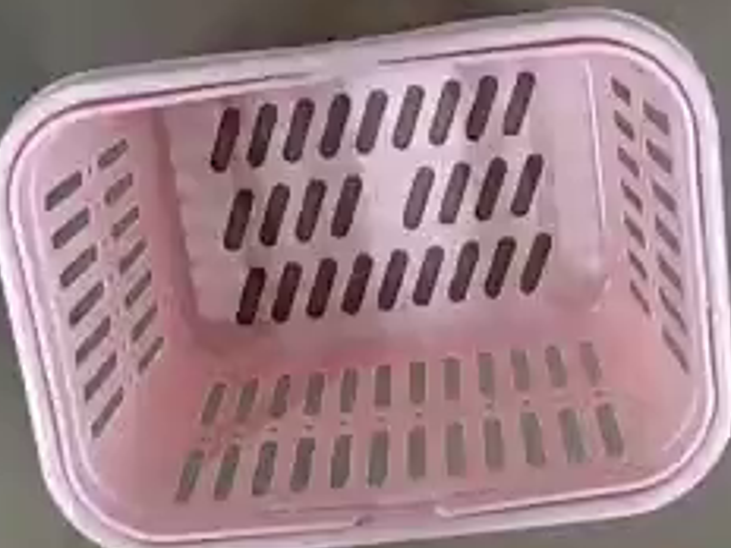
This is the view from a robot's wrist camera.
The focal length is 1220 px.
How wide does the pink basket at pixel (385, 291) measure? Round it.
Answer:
approx. 27 cm
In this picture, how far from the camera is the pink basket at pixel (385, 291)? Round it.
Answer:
approx. 63 cm
